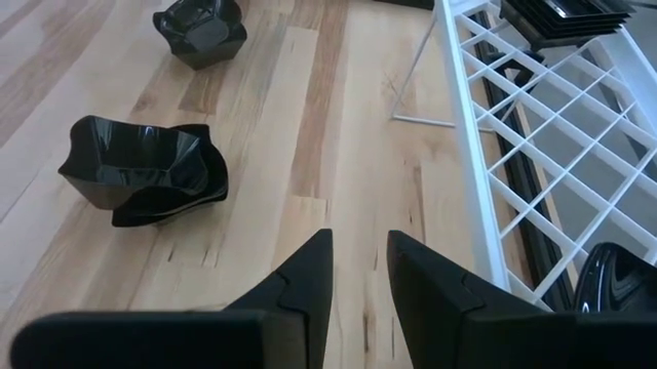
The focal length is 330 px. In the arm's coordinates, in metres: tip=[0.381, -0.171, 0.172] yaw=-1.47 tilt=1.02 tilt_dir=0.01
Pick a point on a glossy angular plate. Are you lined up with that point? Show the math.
Glossy angular plate: pixel (128, 158)
Going straight down, the gripper lands at: (309, 350)
Error right in the image ~ -0.146 m
Error up in the image ~ 0.115 m
Image right, in the arm's axes = (cos(yaw), sin(yaw)) = (cos(-1.47), sin(-1.47)) = (0.101, -0.995)
Image up, in the arm's axes = (-sin(yaw), cos(yaw)) = (0.995, 0.101)
Move = error right * image right + error up * image up = -0.146 * (0.101, -0.995) + 0.115 * (0.995, 0.101) = (0.100, 0.157) m
New position = tip + move = (0.381, -0.171) + (0.100, 0.157) = (0.481, -0.014) m
Distance to move = sqrt(0.100**2 + 0.157**2) = 0.186 m
Lined up (within 0.02 m)? 0.186 >= 0.02, so no
